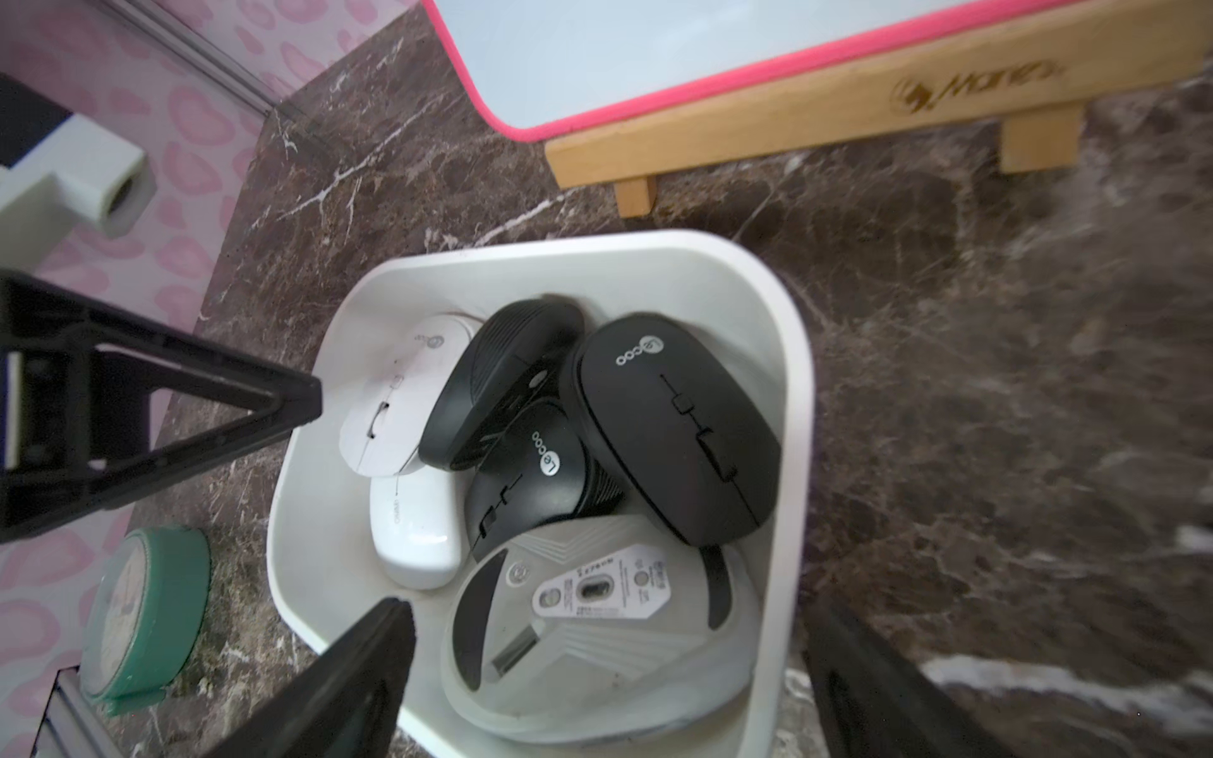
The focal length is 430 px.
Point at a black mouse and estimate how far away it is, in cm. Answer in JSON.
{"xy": [667, 419], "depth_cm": 14.7}
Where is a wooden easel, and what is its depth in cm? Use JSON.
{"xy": [1025, 69], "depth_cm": 11.1}
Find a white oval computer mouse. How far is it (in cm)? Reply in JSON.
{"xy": [389, 414], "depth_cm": 20.9}
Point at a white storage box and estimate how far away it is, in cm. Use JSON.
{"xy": [684, 275], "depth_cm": 14.6}
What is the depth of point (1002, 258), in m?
0.148
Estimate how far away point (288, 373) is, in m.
0.159
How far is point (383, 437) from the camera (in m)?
0.206
